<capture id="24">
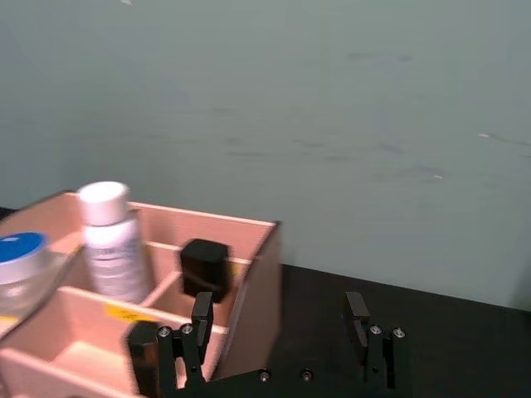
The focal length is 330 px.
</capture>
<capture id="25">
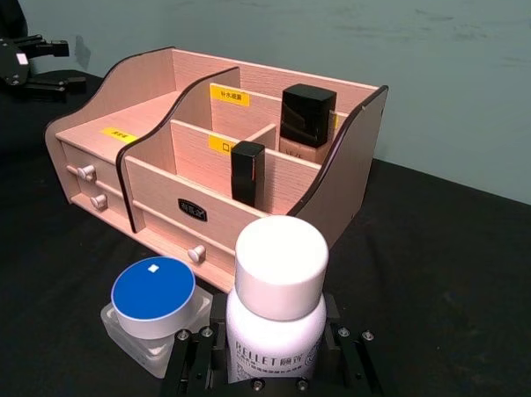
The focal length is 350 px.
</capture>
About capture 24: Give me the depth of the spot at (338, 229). Approx. 45.1 cm.
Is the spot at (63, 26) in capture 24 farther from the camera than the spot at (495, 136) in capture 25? Yes.
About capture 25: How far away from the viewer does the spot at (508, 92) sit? Approx. 37.9 cm.
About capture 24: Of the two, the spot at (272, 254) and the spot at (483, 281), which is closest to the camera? The spot at (272, 254).
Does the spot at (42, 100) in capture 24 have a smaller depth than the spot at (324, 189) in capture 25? No.
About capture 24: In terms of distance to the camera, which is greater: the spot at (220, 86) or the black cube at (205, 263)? The spot at (220, 86).
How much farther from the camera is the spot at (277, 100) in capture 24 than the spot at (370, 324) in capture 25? 14.2 cm.
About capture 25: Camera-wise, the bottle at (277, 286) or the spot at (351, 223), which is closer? The bottle at (277, 286).
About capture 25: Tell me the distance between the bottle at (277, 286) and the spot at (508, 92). Approx. 39.8 cm.
